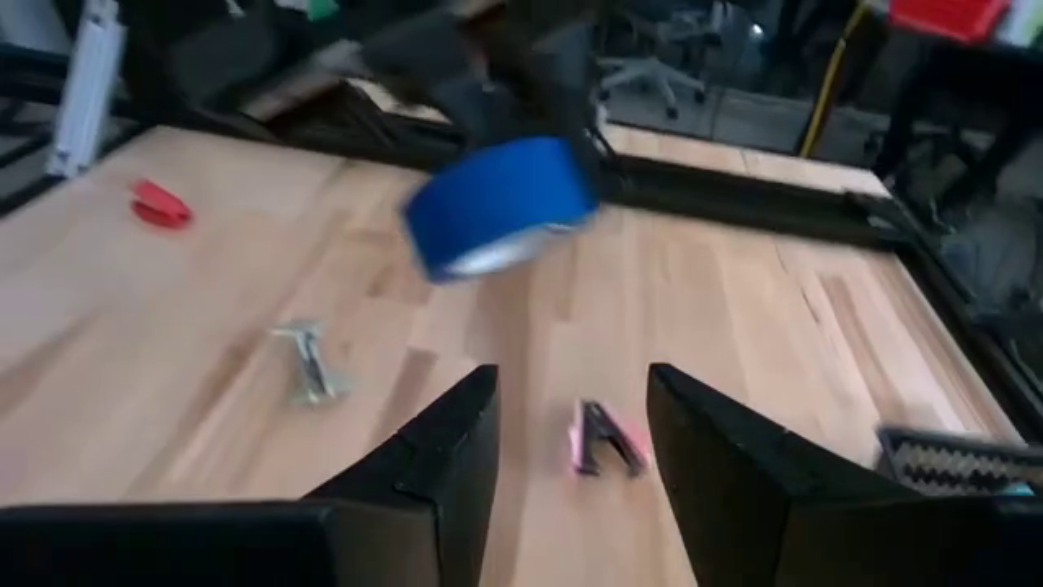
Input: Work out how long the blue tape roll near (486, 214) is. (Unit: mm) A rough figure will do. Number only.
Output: 53
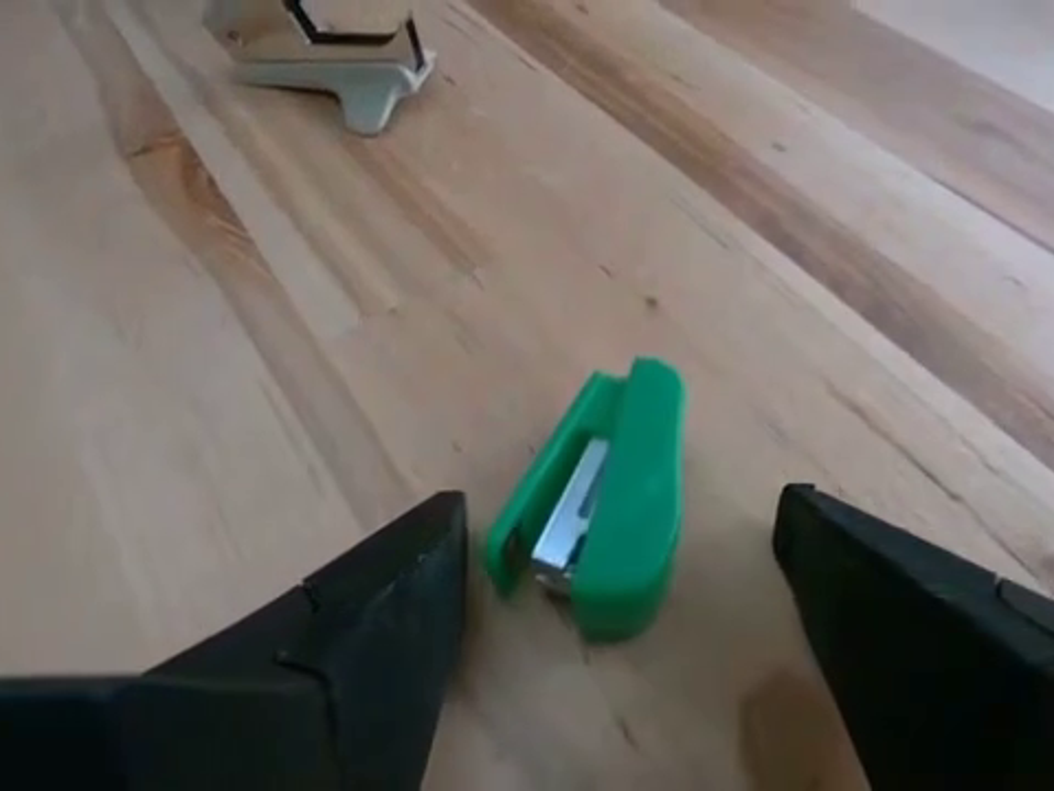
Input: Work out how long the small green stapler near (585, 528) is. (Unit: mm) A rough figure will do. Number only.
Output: 34
